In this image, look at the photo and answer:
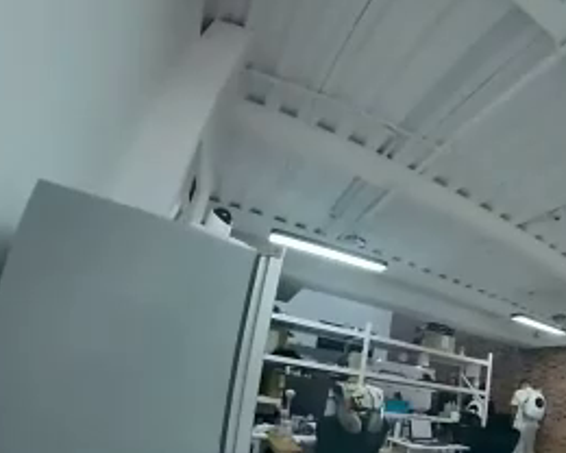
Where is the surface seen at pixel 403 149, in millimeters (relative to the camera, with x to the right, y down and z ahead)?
(828, -591, 2349)

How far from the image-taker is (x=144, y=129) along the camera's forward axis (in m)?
1.493

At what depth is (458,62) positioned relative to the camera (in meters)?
1.635

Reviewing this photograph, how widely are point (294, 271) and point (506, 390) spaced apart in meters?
3.941

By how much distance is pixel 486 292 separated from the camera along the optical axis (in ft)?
13.211

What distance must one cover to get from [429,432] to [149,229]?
3.736 meters

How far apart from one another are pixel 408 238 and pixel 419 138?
1535 millimetres

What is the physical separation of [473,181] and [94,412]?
266.2 centimetres

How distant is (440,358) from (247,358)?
12.120 feet

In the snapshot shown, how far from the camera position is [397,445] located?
8.962 ft

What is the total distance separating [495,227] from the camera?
8.248 ft

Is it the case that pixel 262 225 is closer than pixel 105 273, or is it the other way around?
pixel 105 273

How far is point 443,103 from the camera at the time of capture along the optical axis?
189.5cm

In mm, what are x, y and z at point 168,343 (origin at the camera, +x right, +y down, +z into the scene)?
(-232, 213, 634)

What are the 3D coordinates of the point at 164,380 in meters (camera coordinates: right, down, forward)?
(-0.244, 0.277, 0.604)

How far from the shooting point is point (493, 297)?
399.8cm

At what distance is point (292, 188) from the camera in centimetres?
325.2

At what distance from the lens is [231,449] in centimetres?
57.7

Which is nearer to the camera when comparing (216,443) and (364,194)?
(216,443)

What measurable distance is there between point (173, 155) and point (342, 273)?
9.976ft

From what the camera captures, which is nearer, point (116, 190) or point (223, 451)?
point (223, 451)

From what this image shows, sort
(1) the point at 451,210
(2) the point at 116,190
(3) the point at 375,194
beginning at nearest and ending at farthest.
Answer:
(2) the point at 116,190, (1) the point at 451,210, (3) the point at 375,194

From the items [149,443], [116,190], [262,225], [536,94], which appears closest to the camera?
[149,443]
